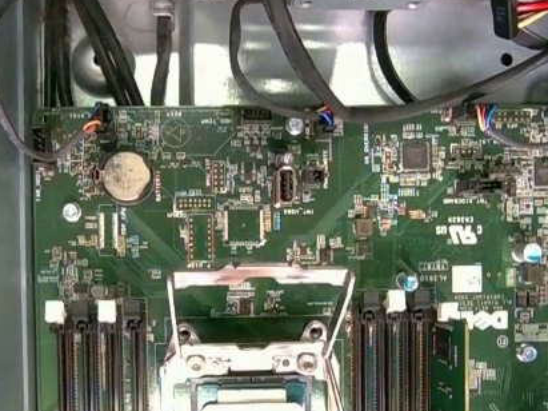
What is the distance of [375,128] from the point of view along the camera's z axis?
234mm

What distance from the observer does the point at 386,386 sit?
22.2cm

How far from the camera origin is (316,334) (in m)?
0.21

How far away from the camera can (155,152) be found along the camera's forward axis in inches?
8.75

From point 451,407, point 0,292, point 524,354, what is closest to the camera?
point 0,292

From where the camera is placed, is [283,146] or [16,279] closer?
[16,279]

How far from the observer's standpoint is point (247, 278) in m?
0.22

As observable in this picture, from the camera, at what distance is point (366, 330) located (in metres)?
0.22

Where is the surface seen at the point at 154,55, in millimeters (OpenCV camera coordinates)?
(-55, -68, 242)

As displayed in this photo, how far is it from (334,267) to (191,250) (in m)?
0.06

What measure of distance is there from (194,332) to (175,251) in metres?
0.04

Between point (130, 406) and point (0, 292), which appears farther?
point (130, 406)

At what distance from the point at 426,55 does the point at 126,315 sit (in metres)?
0.18

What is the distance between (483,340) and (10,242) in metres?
0.20

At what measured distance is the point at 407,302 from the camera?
0.22 metres

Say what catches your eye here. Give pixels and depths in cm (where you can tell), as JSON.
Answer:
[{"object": "cover", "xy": [262, 271]}, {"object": "green board", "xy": [203, 170], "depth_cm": 22.4}]

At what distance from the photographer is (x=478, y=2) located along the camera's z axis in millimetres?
259

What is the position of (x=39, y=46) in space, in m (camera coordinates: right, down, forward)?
(-0.104, -0.070, 0.231)
